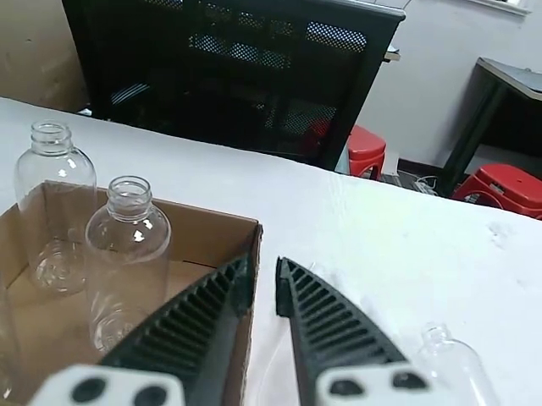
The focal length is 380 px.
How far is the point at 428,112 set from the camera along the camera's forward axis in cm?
211.5

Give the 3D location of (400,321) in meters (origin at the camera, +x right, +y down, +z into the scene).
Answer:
(0.116, 0.112, 0.362)

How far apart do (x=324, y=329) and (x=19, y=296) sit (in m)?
0.289

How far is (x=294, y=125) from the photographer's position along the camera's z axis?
0.767m

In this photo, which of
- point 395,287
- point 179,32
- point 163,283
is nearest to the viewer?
point 163,283

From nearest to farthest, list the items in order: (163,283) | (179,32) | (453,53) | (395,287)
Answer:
1. (163,283)
2. (395,287)
3. (179,32)
4. (453,53)

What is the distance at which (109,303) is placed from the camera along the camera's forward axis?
0.240 metres

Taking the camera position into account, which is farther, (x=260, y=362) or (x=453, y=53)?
(x=453, y=53)

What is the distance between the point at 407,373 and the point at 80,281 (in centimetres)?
29.1

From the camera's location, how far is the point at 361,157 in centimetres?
164.1

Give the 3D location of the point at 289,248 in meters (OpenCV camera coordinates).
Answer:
(0.012, 0.049, 0.412)

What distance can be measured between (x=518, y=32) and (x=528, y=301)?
1.925 m

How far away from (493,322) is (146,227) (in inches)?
13.94

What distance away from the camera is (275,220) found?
448 mm

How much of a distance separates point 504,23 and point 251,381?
7.056 ft

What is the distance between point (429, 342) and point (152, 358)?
1.066ft

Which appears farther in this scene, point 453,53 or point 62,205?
point 453,53

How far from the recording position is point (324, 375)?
0.075 metres

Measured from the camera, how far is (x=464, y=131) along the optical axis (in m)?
2.054

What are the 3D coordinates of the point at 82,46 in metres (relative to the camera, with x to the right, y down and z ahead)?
(-0.385, -0.308, 0.753)

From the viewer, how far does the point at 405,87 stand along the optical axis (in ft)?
6.739

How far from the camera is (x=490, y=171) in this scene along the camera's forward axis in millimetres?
1695

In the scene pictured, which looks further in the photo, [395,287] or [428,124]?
[428,124]
